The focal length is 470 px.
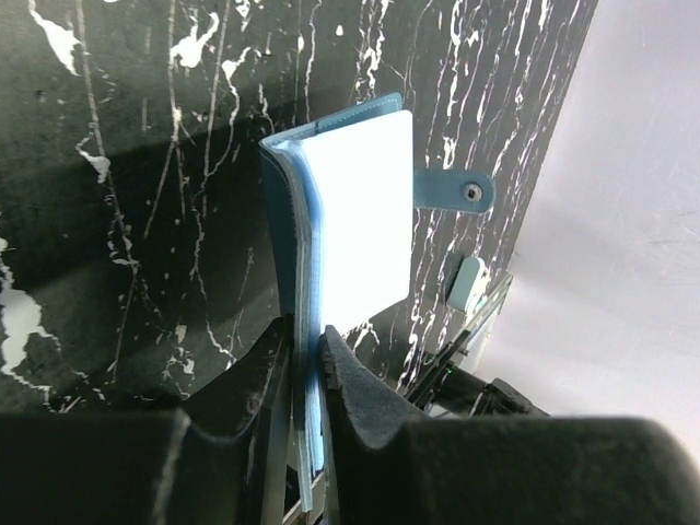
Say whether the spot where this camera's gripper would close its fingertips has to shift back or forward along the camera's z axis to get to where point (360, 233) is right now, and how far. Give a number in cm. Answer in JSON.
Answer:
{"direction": "forward", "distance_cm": 3.6}

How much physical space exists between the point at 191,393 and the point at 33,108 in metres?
0.145

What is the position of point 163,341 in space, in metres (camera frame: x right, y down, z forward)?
(-0.076, 0.032, 0.187)

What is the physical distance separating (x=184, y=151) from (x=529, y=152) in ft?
1.844

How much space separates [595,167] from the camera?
2.376 feet

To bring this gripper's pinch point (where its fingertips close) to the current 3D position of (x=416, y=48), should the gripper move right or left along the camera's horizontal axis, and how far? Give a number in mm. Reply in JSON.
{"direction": "right", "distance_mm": 52}

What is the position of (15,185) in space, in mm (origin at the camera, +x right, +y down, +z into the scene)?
(-88, -20, 117)

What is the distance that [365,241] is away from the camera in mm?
191

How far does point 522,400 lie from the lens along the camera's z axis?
649 mm

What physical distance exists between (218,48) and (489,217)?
470mm

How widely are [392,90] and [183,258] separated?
0.155m

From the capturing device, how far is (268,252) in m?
0.226

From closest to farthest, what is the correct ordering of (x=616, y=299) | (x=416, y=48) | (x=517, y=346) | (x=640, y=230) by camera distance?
(x=416, y=48) < (x=640, y=230) < (x=616, y=299) < (x=517, y=346)

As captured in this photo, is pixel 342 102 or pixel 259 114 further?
pixel 342 102

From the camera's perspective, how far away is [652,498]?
0.103 ft

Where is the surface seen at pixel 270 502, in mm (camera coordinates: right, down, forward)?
(-15, 45, 87)

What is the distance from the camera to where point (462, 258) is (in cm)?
55.0

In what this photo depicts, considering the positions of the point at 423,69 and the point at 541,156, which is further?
the point at 541,156

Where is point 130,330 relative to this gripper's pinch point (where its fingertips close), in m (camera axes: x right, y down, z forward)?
(-0.067, 0.006, 0.022)

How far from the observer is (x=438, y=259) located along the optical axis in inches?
18.50

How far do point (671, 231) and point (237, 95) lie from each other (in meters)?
0.729

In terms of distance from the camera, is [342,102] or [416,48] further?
[416,48]

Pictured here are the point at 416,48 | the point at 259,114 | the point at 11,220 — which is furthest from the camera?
the point at 416,48

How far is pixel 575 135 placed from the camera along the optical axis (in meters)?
0.719

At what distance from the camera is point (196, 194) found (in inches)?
6.77

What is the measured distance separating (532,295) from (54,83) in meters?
0.861

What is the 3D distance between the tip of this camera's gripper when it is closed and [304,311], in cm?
2.5
